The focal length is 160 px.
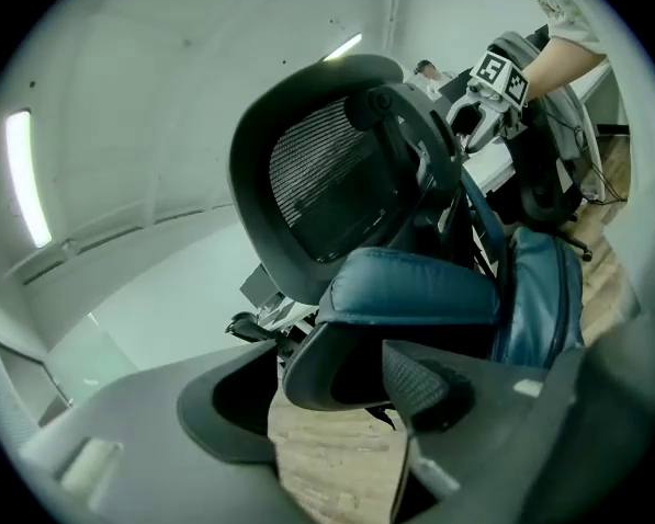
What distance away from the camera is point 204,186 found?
8.903 ft

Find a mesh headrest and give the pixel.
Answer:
(329, 178)

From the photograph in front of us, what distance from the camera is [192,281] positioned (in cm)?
214.9

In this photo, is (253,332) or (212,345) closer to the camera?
(253,332)

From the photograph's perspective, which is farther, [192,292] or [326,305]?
[192,292]

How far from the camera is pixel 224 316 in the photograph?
2.236 m

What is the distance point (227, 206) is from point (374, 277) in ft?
14.911

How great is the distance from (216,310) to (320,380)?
2730 millimetres

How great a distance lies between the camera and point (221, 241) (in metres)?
2.952

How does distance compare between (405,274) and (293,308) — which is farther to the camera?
(293,308)

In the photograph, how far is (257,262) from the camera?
10.715 feet

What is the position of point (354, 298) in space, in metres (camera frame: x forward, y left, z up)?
(0.123, -0.021, -0.028)

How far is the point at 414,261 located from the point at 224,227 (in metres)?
3.920

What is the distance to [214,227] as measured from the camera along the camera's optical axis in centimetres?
302.8

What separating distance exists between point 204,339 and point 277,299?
51.87 inches

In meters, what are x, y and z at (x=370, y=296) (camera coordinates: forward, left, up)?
(0.122, -0.033, -0.026)

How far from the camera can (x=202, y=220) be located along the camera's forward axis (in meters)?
2.893

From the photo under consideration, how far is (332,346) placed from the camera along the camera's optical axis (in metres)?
0.128
